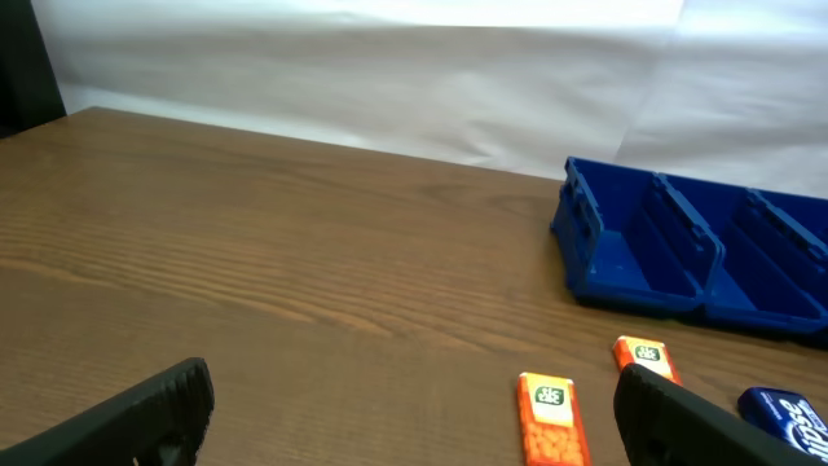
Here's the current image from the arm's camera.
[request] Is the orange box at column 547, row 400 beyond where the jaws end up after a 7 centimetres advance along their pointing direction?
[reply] Yes.
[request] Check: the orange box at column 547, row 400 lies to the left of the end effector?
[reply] No.
